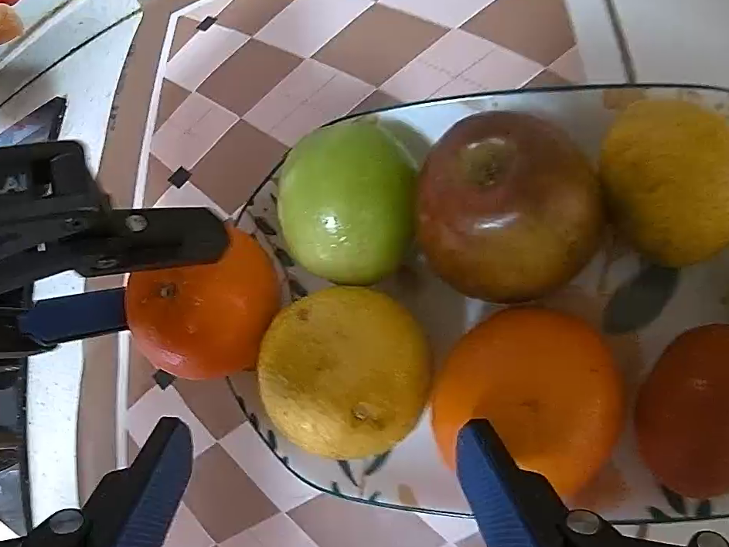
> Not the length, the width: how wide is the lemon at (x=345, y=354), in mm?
55 millimetres.
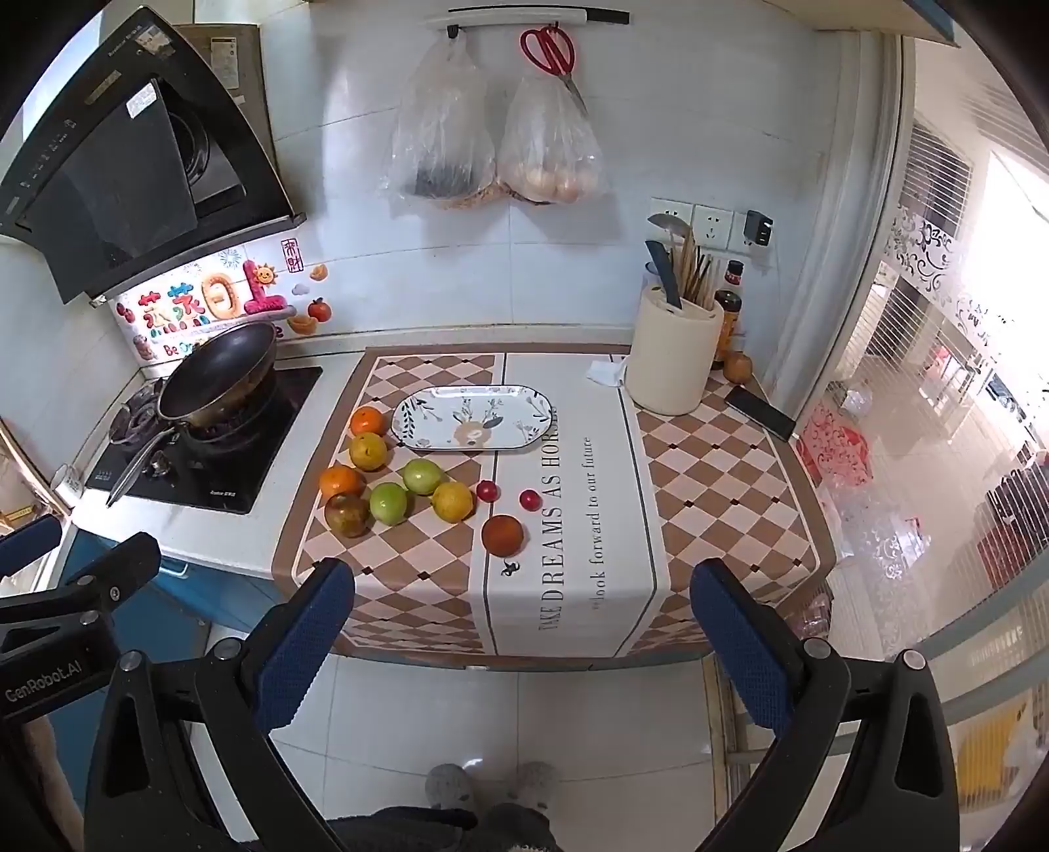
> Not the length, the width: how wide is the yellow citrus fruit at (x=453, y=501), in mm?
57 millimetres.
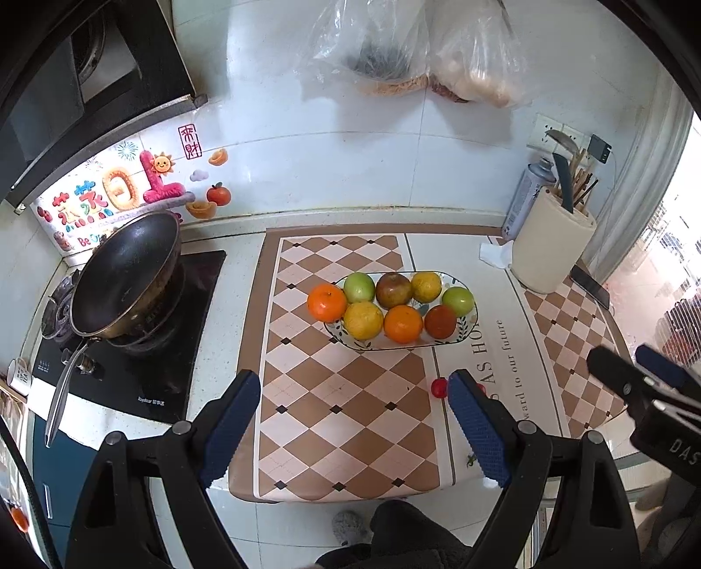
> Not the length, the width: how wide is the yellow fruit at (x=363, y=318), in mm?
60 millimetres.
